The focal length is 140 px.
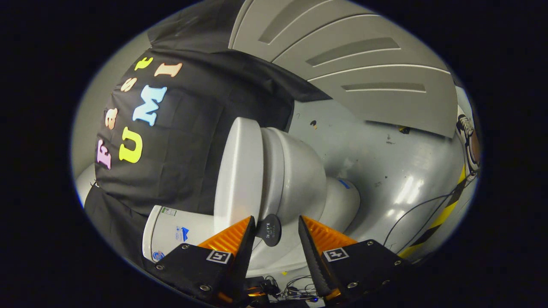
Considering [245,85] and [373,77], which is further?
[245,85]

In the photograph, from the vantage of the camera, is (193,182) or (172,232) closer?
(172,232)

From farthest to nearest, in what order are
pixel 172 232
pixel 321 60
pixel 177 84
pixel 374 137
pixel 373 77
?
pixel 177 84 → pixel 374 137 → pixel 172 232 → pixel 321 60 → pixel 373 77

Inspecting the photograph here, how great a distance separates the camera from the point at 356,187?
16.81 inches

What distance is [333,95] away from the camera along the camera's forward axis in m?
0.332

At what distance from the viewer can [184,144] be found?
0.847 metres

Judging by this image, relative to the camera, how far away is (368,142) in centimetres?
42.0

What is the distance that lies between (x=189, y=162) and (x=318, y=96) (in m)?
1.006

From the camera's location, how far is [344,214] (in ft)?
1.057

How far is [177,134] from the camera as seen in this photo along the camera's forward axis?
81.7cm

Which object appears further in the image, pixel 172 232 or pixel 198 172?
pixel 198 172

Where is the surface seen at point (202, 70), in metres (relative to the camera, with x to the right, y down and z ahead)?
(-0.605, -0.812, 0.768)

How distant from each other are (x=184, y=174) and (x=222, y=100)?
69.0 centimetres

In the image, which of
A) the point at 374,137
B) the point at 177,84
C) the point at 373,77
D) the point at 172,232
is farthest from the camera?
the point at 177,84

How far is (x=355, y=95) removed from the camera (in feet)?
0.860

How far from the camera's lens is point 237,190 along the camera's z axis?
0.139m

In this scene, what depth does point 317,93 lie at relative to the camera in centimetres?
74.1

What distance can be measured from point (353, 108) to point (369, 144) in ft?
0.535

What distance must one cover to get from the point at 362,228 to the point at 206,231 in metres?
0.531

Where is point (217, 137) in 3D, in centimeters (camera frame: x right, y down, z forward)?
(-42.9, -18.4, 91.7)

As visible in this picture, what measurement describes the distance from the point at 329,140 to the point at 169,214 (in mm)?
749

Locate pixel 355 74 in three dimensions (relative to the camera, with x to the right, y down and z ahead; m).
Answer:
(0.137, -0.174, 0.173)

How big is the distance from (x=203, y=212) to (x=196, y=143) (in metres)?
0.647
